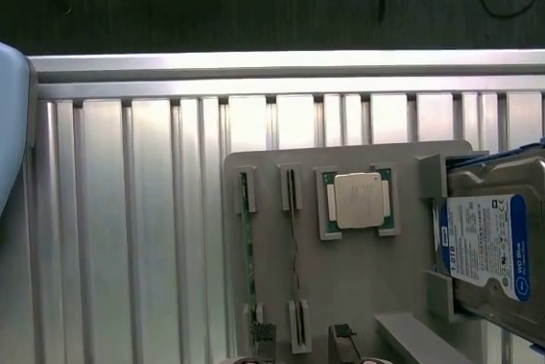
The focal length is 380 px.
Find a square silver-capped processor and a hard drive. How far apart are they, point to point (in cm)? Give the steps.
Square silver-capped processor: pixel (359, 193), depth ≈ 29.8 cm
Hard drive: pixel (514, 235), depth ≈ 20.7 cm
Gap across the image ≈ 7.5 cm
Depth gap = 29.8 - 20.7 = 9.1 cm
Total distance = √(gap across the image² + depth gap²) = √(7.5² + 9.1²) = 11.8 cm
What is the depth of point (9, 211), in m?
0.305
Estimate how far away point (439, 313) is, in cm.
29.4
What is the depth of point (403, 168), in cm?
31.4
